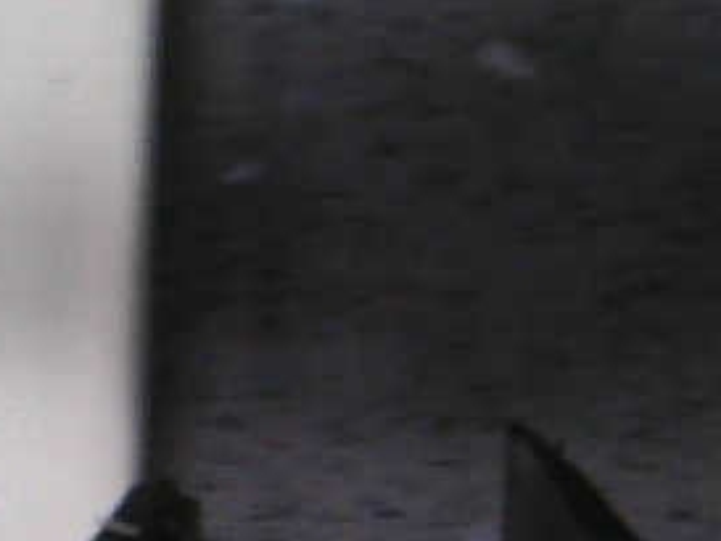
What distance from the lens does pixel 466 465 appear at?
190mm

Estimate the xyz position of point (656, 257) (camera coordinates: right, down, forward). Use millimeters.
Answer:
(42, -2, 188)

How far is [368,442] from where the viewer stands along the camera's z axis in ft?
0.62

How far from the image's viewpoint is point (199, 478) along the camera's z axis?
0.18 metres

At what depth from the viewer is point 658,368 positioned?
7.53 inches

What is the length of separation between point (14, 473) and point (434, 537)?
2.39 inches

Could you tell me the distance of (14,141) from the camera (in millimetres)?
171

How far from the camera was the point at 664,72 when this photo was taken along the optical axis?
183 mm

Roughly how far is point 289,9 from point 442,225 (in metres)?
0.04

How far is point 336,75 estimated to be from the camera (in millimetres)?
177

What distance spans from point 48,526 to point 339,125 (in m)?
0.07

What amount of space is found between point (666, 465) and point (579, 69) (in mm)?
60

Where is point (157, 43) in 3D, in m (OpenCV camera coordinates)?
(-0.027, -0.030, 0.172)

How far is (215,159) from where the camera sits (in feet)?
0.58

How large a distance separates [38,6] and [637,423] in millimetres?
103

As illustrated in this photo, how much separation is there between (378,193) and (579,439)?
0.05 meters

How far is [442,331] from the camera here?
18.6 centimetres

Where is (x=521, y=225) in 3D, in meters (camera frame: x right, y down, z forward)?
(0.023, -0.006, 0.184)
